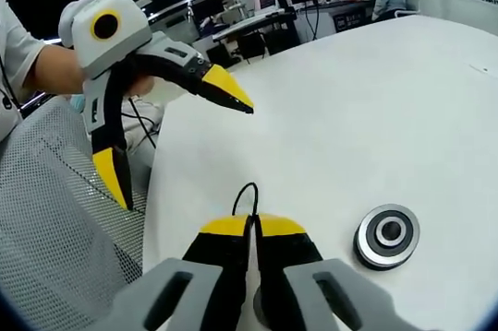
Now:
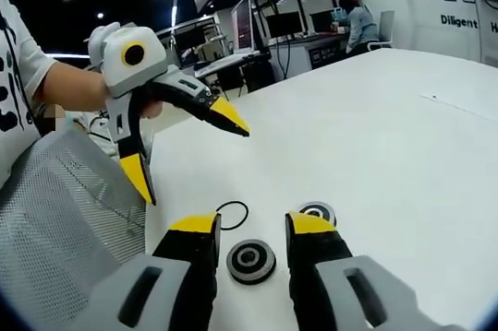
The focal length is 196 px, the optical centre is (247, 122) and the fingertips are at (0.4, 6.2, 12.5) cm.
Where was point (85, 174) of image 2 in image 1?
[76, 157]
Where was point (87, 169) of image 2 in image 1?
[77, 151]
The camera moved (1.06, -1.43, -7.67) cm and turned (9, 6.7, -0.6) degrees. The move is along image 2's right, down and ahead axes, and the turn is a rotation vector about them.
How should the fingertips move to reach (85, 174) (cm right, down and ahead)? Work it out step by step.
In image 1: (76, 157)
Lens distortion: too large to triangulate
Estimated depth: about 20.5 cm
Right of the camera: about -23.8 cm
Down from the camera: about 7.7 cm
Offset = (right, down, depth) - fingertips = (-23.8, 7.7, 20.5) - (0.4, 6.2, 12.5) = (-24.2, 1.5, 8.0) cm
Is that point where the fingertips would close? no
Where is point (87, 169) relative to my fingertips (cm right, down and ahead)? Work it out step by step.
In image 1: (77, 151)
Lens distortion: too large to triangulate
Estimated depth: about 21.5 cm
Right of the camera: about -24.2 cm
Down from the camera: about 7.1 cm
Offset = (right, down, depth) - fingertips = (-24.2, 7.1, 21.5) - (0.4, 6.2, 12.5) = (-24.6, 0.9, 9.0) cm
Is that point where the fingertips would close? no
